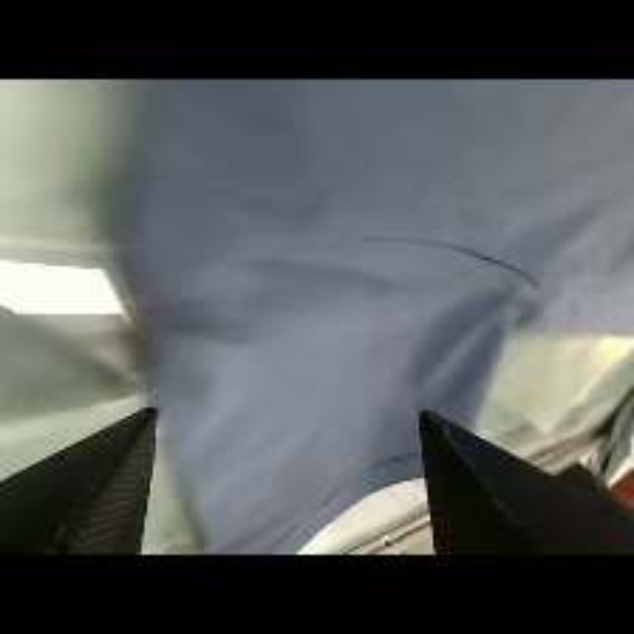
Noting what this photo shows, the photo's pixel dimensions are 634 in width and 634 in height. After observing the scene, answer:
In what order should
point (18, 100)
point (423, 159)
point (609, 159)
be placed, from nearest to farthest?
point (18, 100)
point (423, 159)
point (609, 159)

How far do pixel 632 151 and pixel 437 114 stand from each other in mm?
133

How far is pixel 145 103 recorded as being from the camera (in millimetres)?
134

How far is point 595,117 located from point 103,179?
0.589ft

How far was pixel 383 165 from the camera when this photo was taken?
0.615 feet

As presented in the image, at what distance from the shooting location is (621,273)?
1.202 ft

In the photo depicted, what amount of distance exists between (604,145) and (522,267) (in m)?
0.06

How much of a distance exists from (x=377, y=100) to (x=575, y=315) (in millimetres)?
244

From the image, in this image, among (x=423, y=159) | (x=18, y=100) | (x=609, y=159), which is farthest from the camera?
(x=609, y=159)

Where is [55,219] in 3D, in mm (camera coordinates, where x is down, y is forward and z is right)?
(-23, 141, -50)

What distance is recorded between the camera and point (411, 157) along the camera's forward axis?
7.54 inches

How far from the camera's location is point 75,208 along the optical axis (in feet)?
0.47

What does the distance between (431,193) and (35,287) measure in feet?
0.39

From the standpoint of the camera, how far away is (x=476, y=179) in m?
0.22

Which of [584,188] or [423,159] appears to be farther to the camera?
[584,188]

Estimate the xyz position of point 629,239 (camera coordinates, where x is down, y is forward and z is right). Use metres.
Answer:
(-0.045, 0.340, 0.167)

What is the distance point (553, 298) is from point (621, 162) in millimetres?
78

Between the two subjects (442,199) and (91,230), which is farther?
(442,199)

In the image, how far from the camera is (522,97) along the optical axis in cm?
20.3

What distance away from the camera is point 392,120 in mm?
177

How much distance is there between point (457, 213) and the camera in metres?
0.23

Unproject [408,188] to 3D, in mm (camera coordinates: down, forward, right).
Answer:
(-41, 201, 33)

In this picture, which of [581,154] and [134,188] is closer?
[134,188]
